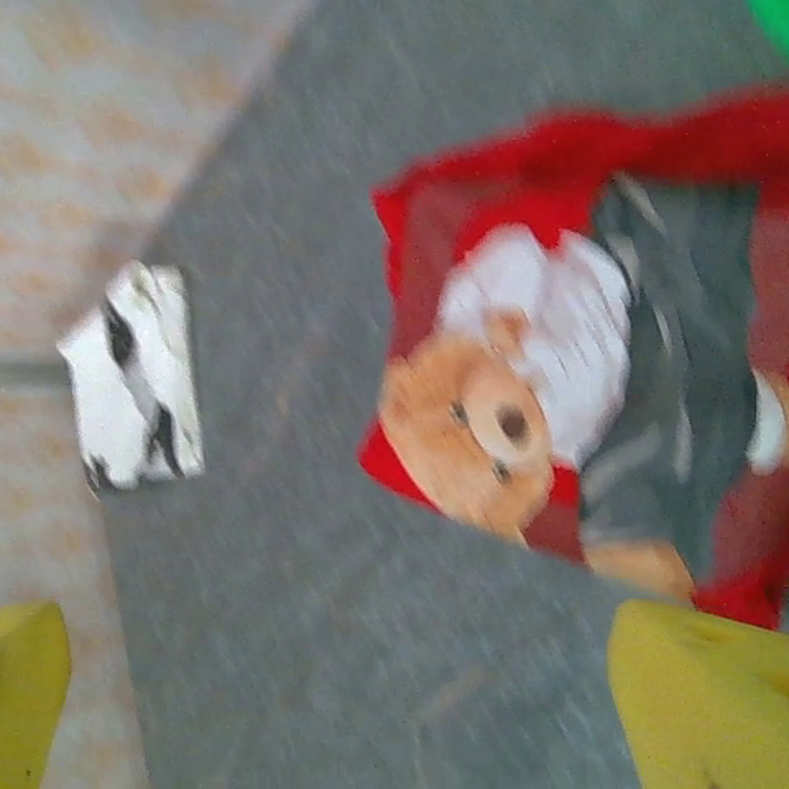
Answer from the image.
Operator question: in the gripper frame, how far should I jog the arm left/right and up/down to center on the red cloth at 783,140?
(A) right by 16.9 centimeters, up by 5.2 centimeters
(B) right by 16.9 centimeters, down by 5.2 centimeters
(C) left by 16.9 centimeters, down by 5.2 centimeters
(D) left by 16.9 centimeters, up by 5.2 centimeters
A

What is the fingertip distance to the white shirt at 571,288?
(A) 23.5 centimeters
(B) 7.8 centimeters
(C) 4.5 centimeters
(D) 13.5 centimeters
A

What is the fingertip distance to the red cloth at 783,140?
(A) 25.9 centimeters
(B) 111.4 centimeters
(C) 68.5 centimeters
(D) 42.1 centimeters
A

